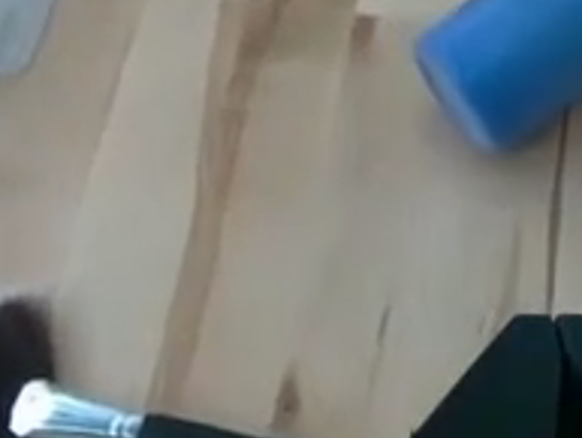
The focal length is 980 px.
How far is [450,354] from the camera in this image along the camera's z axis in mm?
323

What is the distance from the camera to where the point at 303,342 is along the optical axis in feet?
1.105

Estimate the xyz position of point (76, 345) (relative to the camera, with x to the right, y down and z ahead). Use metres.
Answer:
(-0.071, 0.043, 0.356)

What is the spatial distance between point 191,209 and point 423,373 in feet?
0.347

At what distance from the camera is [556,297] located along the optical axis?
0.322 meters

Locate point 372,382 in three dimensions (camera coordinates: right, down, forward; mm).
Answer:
(28, 54, 326)

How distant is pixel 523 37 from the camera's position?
1.033 feet

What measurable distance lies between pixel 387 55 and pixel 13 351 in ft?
0.556

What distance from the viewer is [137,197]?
0.374 metres

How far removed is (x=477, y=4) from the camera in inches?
12.72

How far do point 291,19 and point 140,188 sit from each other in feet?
0.290

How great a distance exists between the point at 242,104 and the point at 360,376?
0.383 feet

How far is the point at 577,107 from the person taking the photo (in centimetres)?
34.8

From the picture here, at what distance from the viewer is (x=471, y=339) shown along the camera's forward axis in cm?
32.3

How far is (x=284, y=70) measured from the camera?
38.2 cm

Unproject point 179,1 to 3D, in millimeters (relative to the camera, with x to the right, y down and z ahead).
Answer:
(-43, -88, 407)
